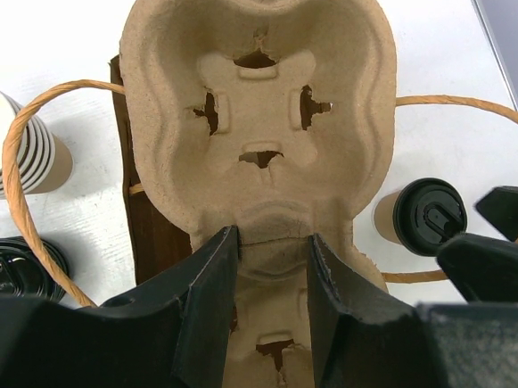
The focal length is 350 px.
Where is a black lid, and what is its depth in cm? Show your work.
Location: (429, 215)
Endpoints: (400, 238), (457, 191)
Apparent size = sqrt((457 - 400)^2 + (238 - 191)^2) = 74 px
Physical size ≈ 8.5 cm
Depth = focal length * physical size / apparent size = 350 * 8.5 / 74 = 40.2 cm
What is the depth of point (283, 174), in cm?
16.6
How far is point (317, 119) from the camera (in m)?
0.164
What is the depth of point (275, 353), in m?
0.189
